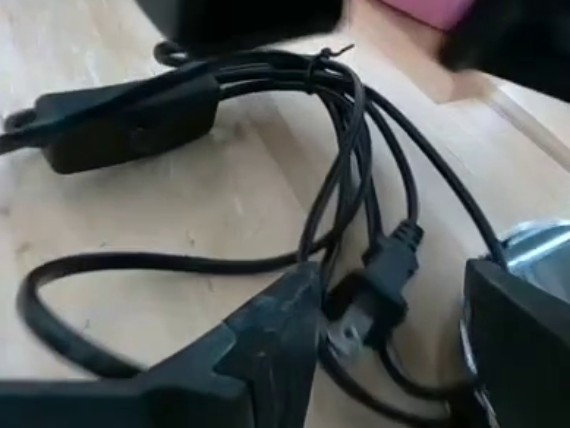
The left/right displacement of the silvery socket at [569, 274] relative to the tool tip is 0.062m to the right.
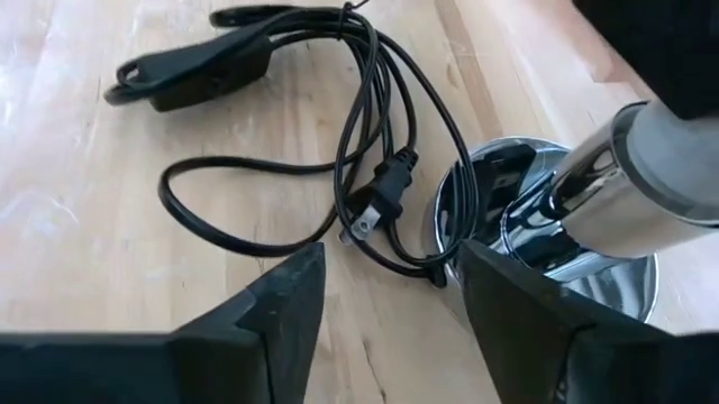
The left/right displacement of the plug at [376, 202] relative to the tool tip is 0.003m to the left.
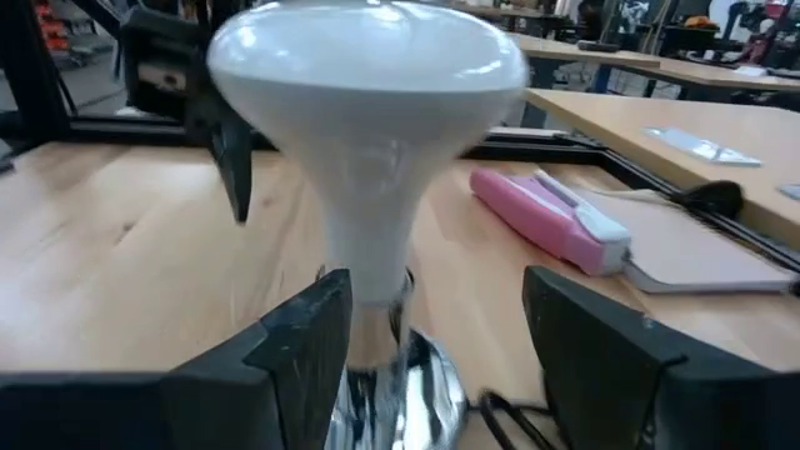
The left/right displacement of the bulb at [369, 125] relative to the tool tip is 0.017m to the left.
